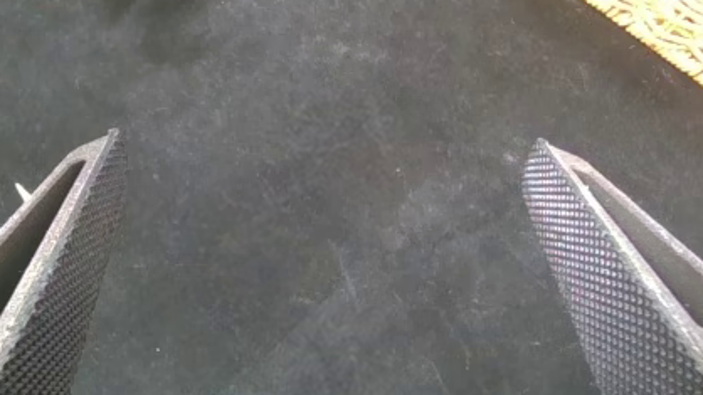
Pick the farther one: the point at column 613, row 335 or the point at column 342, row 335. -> the point at column 342, row 335
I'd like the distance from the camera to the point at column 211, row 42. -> ~28.0 cm
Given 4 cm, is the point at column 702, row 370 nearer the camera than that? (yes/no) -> no
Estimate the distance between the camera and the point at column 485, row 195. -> ~26.7 cm
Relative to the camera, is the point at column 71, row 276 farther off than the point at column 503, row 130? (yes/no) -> no
